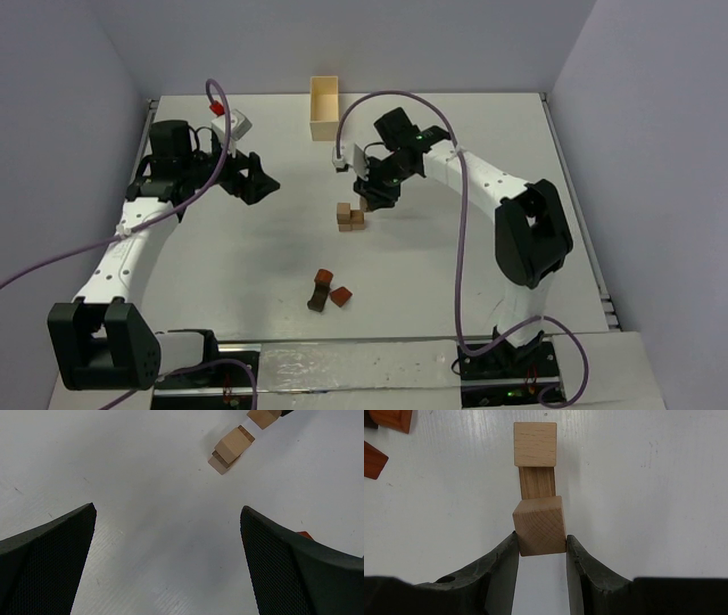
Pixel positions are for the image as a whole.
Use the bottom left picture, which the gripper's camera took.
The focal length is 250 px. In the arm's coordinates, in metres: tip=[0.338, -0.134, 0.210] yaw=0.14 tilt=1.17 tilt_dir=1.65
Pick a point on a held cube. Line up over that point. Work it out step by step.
Held cube: at (266, 411)
Spot straight below the gripper: (149, 533)
Error right in the image ≈ 0.126 m
Error up in the image ≈ 0.138 m
Image right, in the arm's axes = (cos(yaw), sin(yaw)) = (cos(0.14), sin(0.14)) = (0.990, 0.140)
Image up, in the arm's axes = (-sin(yaw), cos(yaw)) = (-0.140, 0.990)
Move = error right × image right + error up × image up = 0.126 × (0.990, 0.140) + 0.138 × (-0.140, 0.990) = (0.105, 0.154) m
Target = tip + move = (0.338, -0.134) + (0.105, 0.154) = (0.443, 0.020) m
Distance to move = √(0.105² + 0.154²) = 0.186 m
Lined up before moving (within 0.02 m)? 0.186 ≥ 0.02, so no
